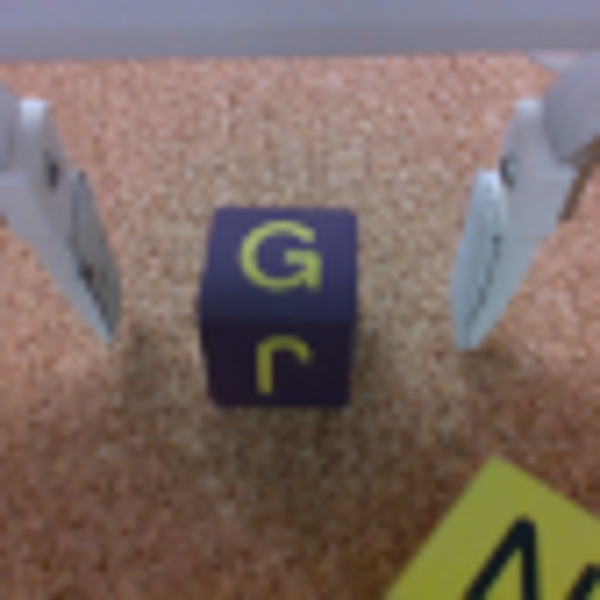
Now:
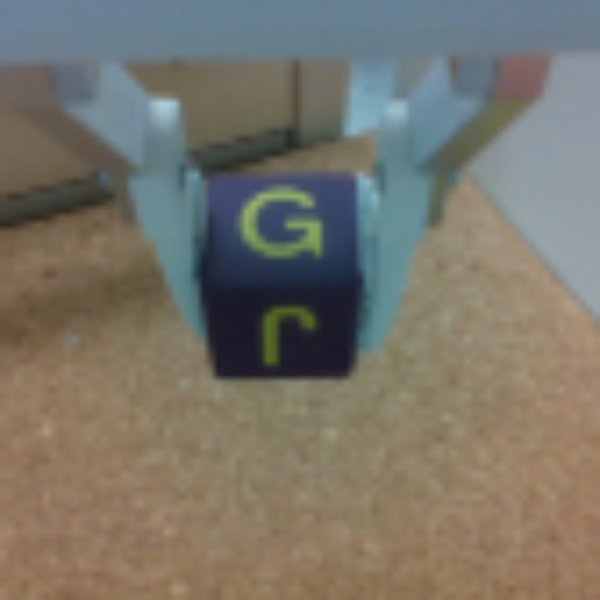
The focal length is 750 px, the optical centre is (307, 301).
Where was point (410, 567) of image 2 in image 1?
[84, 167]
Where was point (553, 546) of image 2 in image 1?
[270, 114]
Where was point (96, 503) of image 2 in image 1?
out of view
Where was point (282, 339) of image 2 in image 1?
moved
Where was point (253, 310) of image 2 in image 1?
moved
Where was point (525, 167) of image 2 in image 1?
out of view
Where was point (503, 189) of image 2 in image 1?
out of view
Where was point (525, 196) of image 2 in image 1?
out of view
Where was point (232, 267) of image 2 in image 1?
moved
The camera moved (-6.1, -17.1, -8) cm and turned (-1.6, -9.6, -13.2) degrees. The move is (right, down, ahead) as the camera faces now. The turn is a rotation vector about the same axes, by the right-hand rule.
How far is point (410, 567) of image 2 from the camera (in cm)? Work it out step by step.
In image 1: (84, 167)
Lens distortion: small
With the camera's turn undone = (84, 167) rotated by (1.6, 9.6, 13.2) degrees = (251, 118)
Shift in y = 118 - 567 = -449 px
Pixels from centre = 118 - 301 = -183 px
Depth = (focal length * move down - pixels from centre * move ahead) / shift = (750 * (-17.1) - (-183) * (-8)) / (-449) = (-12825 - 1464) / (-449) = -14289 / (-449) = 31.8 cm
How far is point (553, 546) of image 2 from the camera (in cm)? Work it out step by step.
In image 1: (270, 114)
Lens distortion: small
With the camera's turn undone = (270, 114) rotated by (1.6, 9.6, 13.2) degrees = (442, 101)
Shift in y = 101 - 546 = -445 px
Pixels from centre = 101 - 301 = -200 px
Depth = (focal length * move down - pixels from centre * move ahead) / shift = (750 * (-17.1) - (-200) * (-8)) / (-445) = (-12825 - 1600) / (-445) = -14425 / (-445) = 32.4 cm
